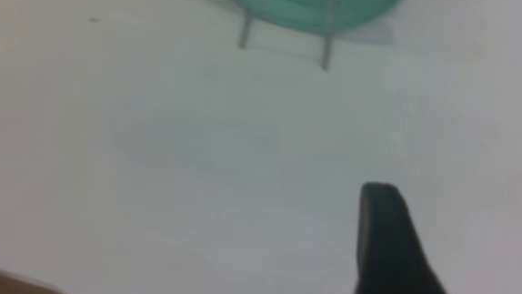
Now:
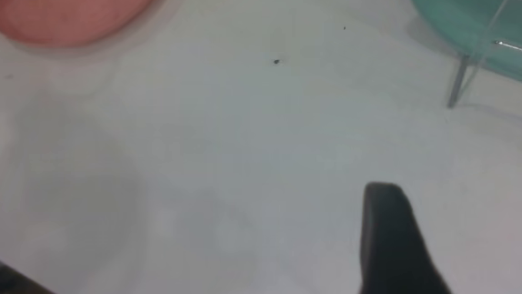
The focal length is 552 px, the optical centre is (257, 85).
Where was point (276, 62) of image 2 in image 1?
[92, 20]
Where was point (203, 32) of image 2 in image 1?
[20, 1]
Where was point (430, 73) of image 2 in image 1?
[225, 25]
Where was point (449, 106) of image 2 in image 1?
[240, 46]
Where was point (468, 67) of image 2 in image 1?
[253, 20]
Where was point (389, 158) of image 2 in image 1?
[198, 88]
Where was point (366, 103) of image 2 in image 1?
[176, 49]
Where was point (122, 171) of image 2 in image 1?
out of view
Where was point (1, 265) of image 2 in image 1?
out of view
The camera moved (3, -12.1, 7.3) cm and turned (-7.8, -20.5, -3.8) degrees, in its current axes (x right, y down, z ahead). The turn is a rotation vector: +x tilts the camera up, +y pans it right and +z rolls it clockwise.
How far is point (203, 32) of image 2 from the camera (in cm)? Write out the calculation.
Match in image 1: (20, 1)
Lens distortion: small
Without the rotation = (20, 1) rotated by (7.8, 20.5, 3.8) degrees = (235, -77)
Shift in y = -77 - 32 = -109 px
Pixels from centre = -77 - 85 = -162 px
Depth = (focal length * move down - pixels from centre * move ahead) / shift = (552 * (-12.1) - (-162) * 7.3) / (-109) = (-6679.2 - (-1182.6)) / (-109) = -5496.6 / (-109) = 50.4 cm
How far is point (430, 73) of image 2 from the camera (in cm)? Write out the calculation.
Match in image 1: (225, 25)
Lens distortion: small
Without the rotation = (225, 25) rotated by (7.8, 20.5, 3.8) degrees = (437, -53)
Shift in y = -53 - 73 = -126 px
Pixels from centre = -53 - 85 = -138 px
Depth = (focal length * move down - pixels from centre * move ahead) / shift = (552 * (-12.1) - (-138) * 7.3) / (-126) = (-6679.2 - (-1007.4)) / (-126) = -5671.8 / (-126) = 45.0 cm
